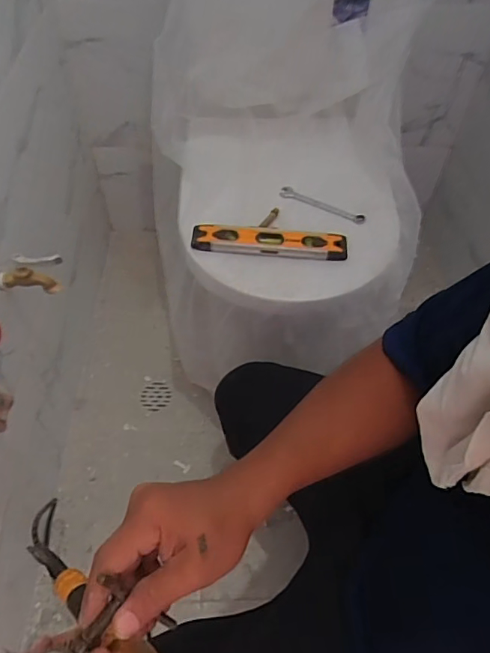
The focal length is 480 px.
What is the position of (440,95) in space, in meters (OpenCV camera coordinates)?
(0.421, -0.497, 1.040)

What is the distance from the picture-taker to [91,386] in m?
1.02

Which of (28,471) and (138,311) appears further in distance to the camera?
(138,311)

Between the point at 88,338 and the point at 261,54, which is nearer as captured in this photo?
the point at 261,54

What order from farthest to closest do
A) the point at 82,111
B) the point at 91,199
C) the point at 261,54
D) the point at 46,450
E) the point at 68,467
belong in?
1. the point at 91,199
2. the point at 82,111
3. the point at 68,467
4. the point at 46,450
5. the point at 261,54

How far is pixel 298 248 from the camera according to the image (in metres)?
0.68

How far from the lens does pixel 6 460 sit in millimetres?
722

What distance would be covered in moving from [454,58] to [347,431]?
0.89m

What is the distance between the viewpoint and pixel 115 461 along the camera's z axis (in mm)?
929

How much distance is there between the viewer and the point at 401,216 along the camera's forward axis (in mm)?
728

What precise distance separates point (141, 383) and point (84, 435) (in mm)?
155

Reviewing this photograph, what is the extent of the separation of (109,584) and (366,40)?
84.4 cm

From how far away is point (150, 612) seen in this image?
0.32m

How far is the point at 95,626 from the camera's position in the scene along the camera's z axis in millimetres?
320

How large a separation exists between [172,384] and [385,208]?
0.56m

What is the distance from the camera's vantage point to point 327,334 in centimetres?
68.3

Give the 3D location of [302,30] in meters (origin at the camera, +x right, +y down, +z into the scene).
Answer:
(0.094, -0.487, 0.795)

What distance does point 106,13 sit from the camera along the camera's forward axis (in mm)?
900

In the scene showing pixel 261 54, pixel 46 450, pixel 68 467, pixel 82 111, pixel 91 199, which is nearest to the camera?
pixel 261 54

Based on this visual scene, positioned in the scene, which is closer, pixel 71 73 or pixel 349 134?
pixel 349 134

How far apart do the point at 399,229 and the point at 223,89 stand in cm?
37.5

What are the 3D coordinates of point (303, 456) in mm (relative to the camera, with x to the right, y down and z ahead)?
(49, 110, 410)

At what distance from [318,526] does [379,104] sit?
0.68 metres
